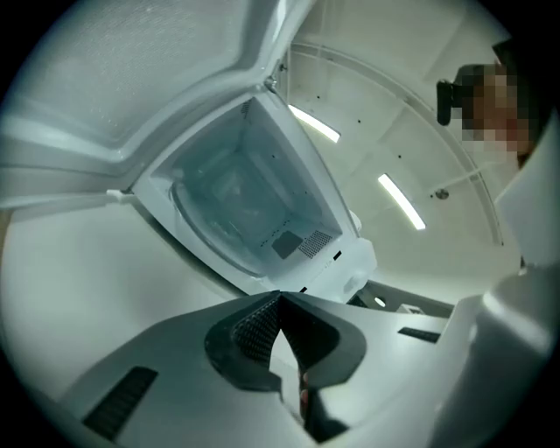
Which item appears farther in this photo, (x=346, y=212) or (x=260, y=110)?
(x=346, y=212)

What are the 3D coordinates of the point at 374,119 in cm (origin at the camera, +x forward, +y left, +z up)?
(188.0, -186.6, 207.9)

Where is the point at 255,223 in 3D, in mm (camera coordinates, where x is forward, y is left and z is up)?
(426, 84, 1)

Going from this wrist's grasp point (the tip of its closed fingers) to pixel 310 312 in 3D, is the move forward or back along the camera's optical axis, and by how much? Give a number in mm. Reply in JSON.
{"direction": "back", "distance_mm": 41}

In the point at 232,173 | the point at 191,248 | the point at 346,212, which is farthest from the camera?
the point at 232,173

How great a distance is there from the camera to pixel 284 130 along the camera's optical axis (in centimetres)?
16.6

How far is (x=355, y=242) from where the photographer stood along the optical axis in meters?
0.262

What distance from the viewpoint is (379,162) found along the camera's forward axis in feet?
8.078

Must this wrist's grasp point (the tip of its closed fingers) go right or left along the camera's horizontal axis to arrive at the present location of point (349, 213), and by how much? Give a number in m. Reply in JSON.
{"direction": "right", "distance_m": 0.127}

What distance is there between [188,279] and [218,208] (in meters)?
0.272

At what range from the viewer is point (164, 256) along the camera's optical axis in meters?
0.130

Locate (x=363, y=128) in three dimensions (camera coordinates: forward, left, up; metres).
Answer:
(2.199, -1.776, 2.062)

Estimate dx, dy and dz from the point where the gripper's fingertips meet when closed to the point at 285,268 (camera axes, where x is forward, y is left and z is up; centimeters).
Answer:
(16.8, -0.2, -4.3)

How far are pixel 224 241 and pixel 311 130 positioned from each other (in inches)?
160.56

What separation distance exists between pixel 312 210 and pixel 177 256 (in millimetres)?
285

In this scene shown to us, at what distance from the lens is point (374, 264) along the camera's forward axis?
0.850 feet

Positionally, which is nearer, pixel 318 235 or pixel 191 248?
pixel 191 248

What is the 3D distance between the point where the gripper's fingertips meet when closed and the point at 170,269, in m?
0.139

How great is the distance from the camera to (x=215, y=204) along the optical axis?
37.3 centimetres

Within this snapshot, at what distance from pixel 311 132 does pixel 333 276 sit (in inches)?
160.13

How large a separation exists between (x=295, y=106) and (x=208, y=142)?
3.252 m

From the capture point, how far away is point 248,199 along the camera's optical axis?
41.1 cm

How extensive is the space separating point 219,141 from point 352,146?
3560 mm

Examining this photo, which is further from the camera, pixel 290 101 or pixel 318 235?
pixel 290 101

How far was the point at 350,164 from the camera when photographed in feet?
10.225

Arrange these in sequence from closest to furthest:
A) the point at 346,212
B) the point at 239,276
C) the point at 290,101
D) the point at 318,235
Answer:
the point at 239,276 → the point at 346,212 → the point at 318,235 → the point at 290,101

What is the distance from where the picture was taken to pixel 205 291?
15.2cm
